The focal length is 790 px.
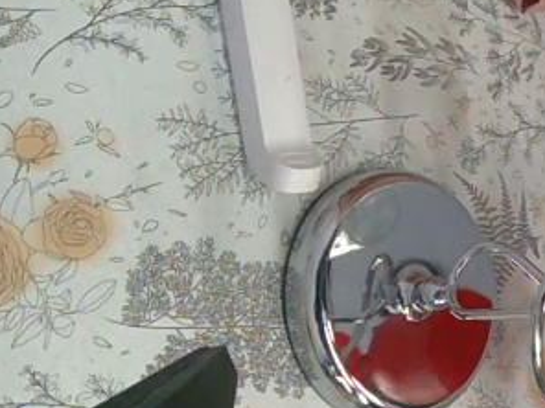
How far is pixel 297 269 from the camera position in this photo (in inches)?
16.58

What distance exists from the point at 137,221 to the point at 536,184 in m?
0.293

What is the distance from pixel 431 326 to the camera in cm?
45.0

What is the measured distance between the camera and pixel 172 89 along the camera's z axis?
404 mm

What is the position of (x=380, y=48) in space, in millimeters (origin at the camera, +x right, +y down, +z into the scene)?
(65, -93, 480)

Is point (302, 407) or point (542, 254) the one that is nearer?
point (302, 407)

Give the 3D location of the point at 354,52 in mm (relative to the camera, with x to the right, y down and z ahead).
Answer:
(49, -88, 469)

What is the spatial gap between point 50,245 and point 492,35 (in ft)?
1.070

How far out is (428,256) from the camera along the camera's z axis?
0.454m

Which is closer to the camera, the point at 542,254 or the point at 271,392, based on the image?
the point at 271,392

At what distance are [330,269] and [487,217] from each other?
148 mm

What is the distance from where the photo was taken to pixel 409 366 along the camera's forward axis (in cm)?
43.9

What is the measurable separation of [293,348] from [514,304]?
0.595 feet

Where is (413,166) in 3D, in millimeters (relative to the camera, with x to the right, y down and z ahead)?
(86, -23, 483)

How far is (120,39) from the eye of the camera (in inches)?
15.53

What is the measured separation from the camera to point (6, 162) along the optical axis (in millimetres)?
361

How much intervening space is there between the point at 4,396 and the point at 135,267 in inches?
2.96

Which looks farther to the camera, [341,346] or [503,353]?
[503,353]

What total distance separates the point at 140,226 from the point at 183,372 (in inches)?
10.14

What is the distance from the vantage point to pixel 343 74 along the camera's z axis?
46.2 centimetres

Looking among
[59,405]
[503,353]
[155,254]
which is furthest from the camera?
[503,353]

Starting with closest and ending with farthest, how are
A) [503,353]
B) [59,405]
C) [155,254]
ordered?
[59,405] < [155,254] < [503,353]

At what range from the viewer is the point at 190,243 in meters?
0.399
